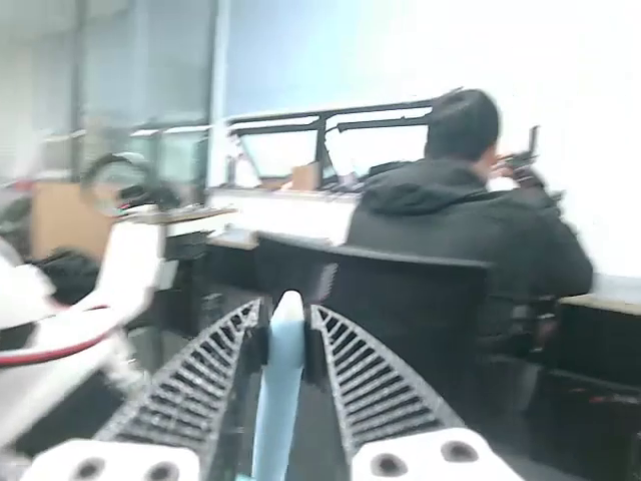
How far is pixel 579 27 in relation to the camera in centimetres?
165.4

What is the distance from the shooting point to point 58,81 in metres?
2.875

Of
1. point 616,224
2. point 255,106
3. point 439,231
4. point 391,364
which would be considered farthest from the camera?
point 255,106

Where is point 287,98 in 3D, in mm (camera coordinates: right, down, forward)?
(-243, -830, 2639)

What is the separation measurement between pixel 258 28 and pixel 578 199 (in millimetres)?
2094

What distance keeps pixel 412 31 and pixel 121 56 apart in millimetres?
1987

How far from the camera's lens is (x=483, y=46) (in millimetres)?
1891

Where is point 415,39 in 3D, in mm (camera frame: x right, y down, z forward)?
(395, -930, 2094)

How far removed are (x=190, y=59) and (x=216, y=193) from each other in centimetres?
99.2

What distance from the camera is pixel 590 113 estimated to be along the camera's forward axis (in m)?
1.640

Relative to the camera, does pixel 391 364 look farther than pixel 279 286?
No

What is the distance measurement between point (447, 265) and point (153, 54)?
3028mm

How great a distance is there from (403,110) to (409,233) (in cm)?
140.7

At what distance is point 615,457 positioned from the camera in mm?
1128

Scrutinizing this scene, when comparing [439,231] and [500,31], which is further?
[500,31]

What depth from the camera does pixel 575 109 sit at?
65.79 inches

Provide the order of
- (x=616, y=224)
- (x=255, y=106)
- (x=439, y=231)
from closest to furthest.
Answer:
(x=439, y=231)
(x=616, y=224)
(x=255, y=106)

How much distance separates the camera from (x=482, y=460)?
7.3cm

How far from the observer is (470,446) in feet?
0.249

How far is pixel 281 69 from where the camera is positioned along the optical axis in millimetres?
2665

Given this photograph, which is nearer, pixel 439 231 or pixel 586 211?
pixel 439 231

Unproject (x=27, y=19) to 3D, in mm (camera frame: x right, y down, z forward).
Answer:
(-1841, -1349, 2729)

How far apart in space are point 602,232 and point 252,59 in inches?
86.06
